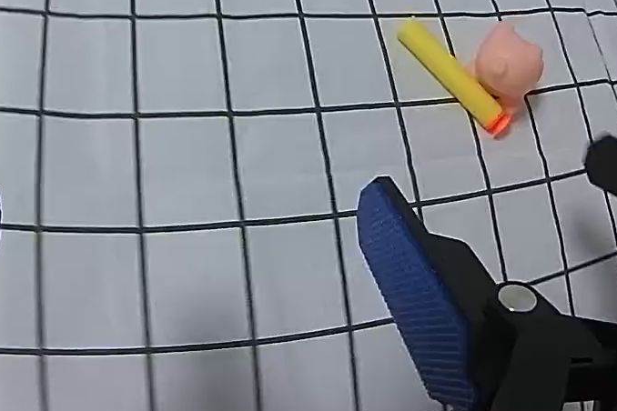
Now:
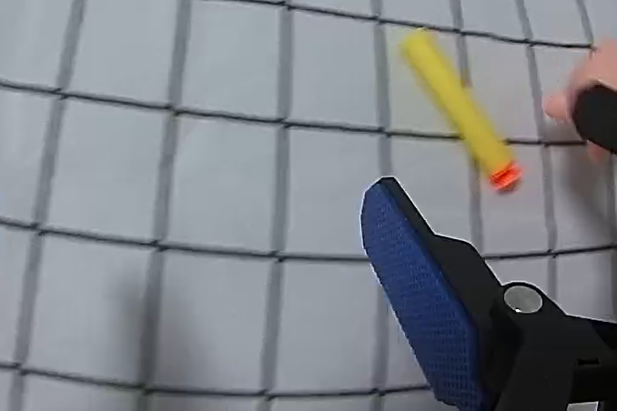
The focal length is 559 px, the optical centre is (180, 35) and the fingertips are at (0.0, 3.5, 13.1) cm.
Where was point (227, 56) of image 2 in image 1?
[263, 63]
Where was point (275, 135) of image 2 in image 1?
[315, 120]
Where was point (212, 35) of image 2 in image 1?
[248, 48]
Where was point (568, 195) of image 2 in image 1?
[553, 133]
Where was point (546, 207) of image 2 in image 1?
[537, 144]
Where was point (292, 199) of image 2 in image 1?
[337, 169]
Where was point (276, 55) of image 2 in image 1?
[303, 56]
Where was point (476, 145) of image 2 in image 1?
[470, 104]
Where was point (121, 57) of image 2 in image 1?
[179, 78]
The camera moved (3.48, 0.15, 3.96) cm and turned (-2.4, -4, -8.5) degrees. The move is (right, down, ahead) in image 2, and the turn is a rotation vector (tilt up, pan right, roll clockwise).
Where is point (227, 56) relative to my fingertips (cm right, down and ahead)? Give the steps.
Same point in image 1: (263, 63)
Lens distortion: small
With the camera's turn undone = (263, 63) rotated by (2.4, 4, 8.5) degrees = (300, 55)
Parallax in x = 300 - 227 = 73 px
Pixels from centre = 300 - 180 = 120 px
Depth = (focal length * move right - pixels from centre * move ahead) / parallax = (559 * 3.48 - 120 * 3.96) / 73 = (1945.32 - 475.2) / 73 = 1470.12 / 73 = 20.1 cm
Right of the camera = (x - centre x) * depth / focal length = (227 - 180) * 20.1 / 559 = 1.7 cm
Down from the camera = (y - centre y) * depth / focal length = (56 - 35) * 20.1 / 559 = 0.8 cm
Offset = (right, down, depth) - fingertips = (1.7, 0.8, 20.1) - (0.0, 3.5, 13.1) = (1.7, -2.7, 7.0) cm
If I closed now, would that point be between the fingertips? no
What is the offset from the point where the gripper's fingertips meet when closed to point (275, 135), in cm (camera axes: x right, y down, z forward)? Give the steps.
Same point in image 1: (315, 120)
Lens distortion: small
With the camera's turn undone = (315, 120) rotated by (2.4, 4, 8.5) degrees = (343, 120)
Parallax in x = 343 - 275 = 68 px
Pixels from centre = 343 - 180 = 163 px
Depth = (focal length * move right - pixels from centre * move ahead) / parallax = (559 * 3.48 - 163 * 3.96) / 68 = (1945.32 - 645.48) / 68 = 1299.84 / 68 = 19.1 cm
Right of the camera = (x - centre x) * depth / focal length = (275 - 180) * 19.1 / 559 = 3.2 cm
Down from the camera = (y - centre y) * depth / focal length = (135 - 35) * 19.1 / 559 = 3.4 cm
Offset = (right, down, depth) - fingertips = (3.2, 3.4, 19.1) - (0.0, 3.5, 13.1) = (3.2, -0.1, 6.0) cm
If I closed now, would that point be between the fingertips? no
